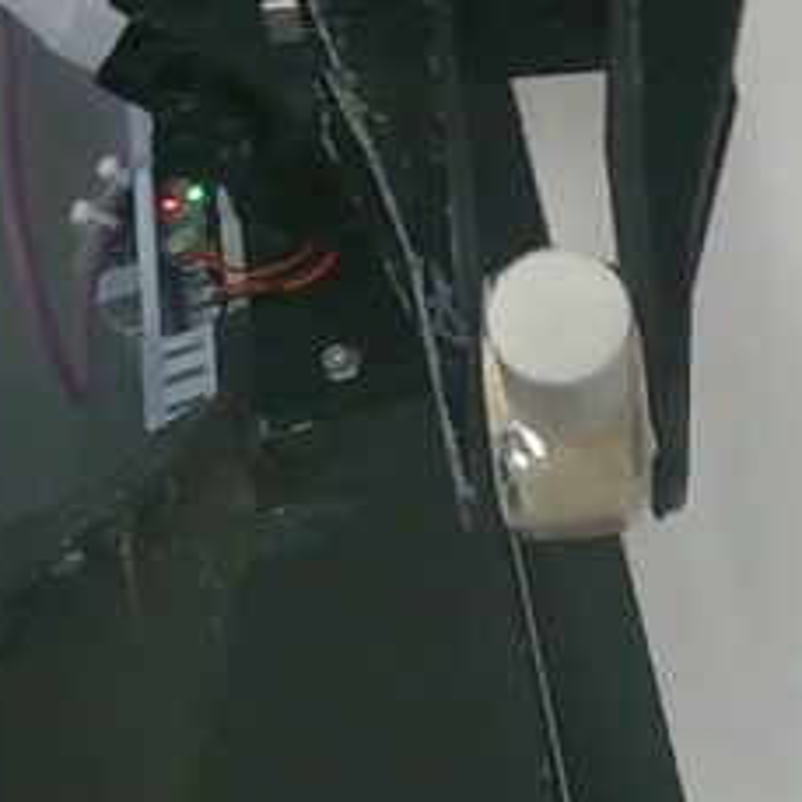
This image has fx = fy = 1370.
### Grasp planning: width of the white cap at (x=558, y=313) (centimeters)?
about 1.5 cm

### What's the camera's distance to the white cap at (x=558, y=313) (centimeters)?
about 14.7 cm

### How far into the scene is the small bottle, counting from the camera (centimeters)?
about 15.7 cm

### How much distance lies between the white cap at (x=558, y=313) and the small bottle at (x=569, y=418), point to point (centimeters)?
about 1.6 cm

